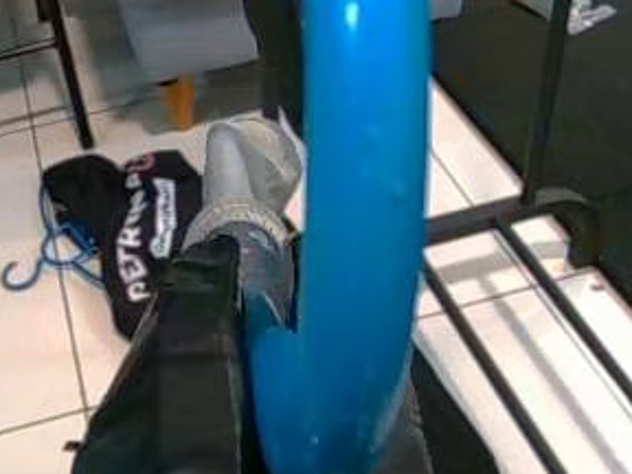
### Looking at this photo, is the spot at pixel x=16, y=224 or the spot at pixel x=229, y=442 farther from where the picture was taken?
the spot at pixel x=16, y=224

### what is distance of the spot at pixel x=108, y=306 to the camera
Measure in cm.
roughly 108.4 centimeters

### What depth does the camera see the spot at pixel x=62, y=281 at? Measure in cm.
roughly 111.0 centimeters

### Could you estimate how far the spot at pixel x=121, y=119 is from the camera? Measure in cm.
roughly 133.0 centimeters

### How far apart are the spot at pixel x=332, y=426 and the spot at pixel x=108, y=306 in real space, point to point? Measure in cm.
roughly 106.0 centimeters

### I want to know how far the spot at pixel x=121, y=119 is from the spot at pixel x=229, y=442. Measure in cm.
roughly 131.2 centimeters

